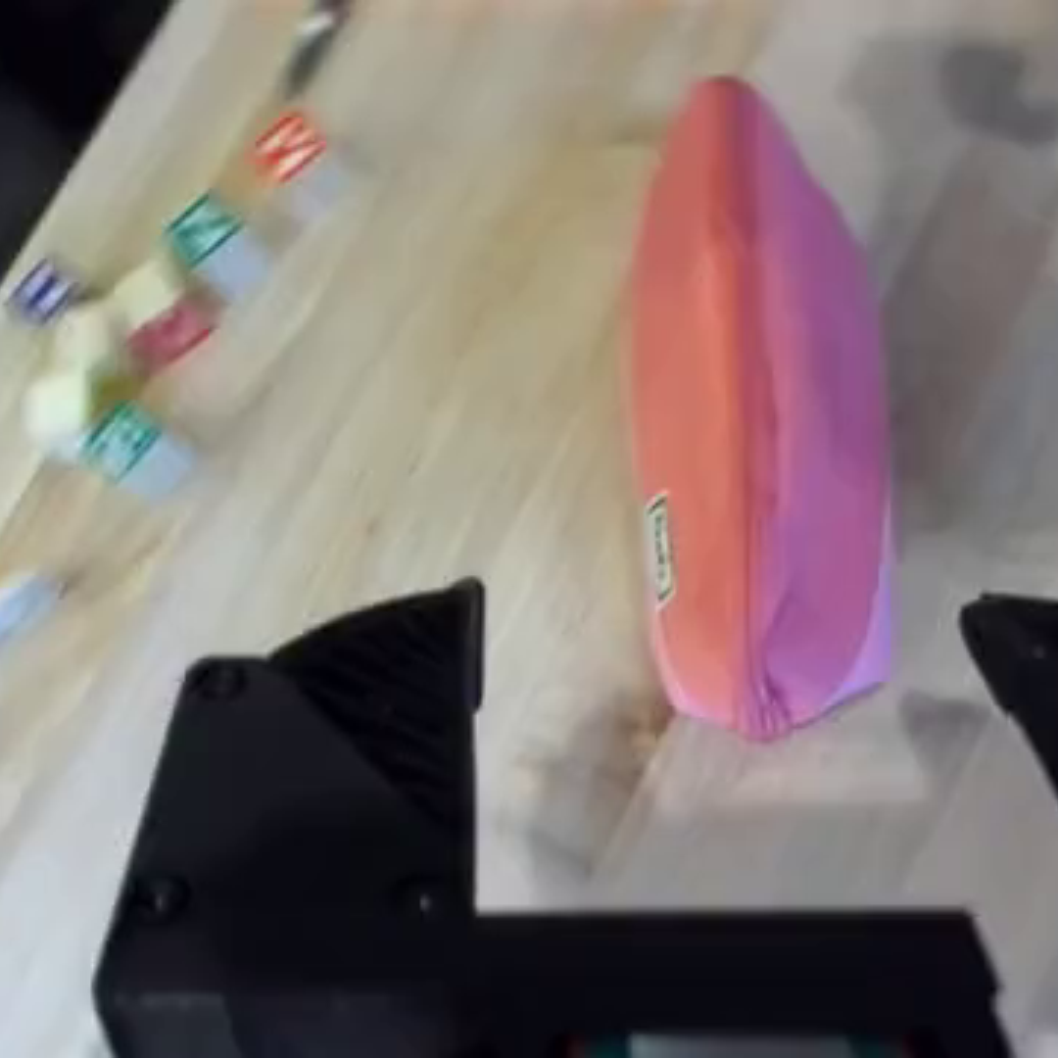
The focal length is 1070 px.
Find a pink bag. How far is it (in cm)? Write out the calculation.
Pixel: (762, 407)
Edge pixels: (749, 85), (769, 737)
Apparent size = √((769 - 749)² + (737 - 85)²) = 652 px
Real size ≈ 21.5 cm
Depth = focal length · real size / apparent size = 1070 · 21.5 / 652 = 35.3 cm
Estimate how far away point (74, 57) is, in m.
1.481
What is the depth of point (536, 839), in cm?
38.9
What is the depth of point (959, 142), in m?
0.422
